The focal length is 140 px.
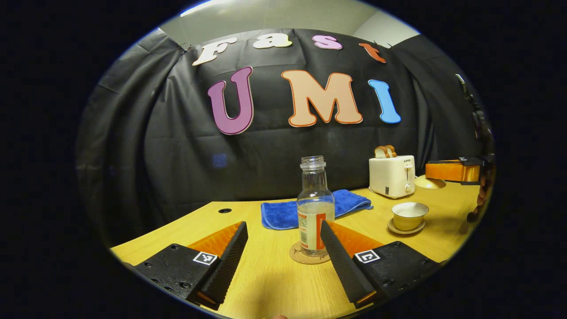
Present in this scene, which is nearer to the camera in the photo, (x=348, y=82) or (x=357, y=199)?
(x=357, y=199)

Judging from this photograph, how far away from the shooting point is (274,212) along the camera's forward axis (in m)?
0.40

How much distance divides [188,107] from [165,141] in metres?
0.24

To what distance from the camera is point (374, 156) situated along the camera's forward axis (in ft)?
1.82

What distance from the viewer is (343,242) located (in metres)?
0.10

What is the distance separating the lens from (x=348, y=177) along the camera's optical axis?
566 millimetres

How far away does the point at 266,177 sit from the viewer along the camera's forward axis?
58.9 cm

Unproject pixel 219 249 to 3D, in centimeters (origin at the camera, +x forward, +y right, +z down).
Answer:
(8.4, -5.2, 7.9)

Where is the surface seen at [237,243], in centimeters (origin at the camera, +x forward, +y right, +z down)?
(10.3, -4.2, 8.3)

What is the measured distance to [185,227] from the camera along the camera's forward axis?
0.32 meters

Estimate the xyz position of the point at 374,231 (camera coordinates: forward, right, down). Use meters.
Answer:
(0.239, 0.204, 0.179)

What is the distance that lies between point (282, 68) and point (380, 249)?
77.6 centimetres

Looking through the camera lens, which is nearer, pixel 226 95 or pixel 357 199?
pixel 357 199

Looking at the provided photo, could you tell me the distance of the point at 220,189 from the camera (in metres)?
0.61

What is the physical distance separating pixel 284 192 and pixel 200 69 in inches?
37.27

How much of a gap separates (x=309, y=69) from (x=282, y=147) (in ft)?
1.53

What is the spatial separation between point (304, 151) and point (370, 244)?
0.51 meters

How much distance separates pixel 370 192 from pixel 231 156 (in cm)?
62.5

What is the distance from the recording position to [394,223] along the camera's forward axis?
7.92 inches

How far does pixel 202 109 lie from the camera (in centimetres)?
58.9

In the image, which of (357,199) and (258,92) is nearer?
(357,199)
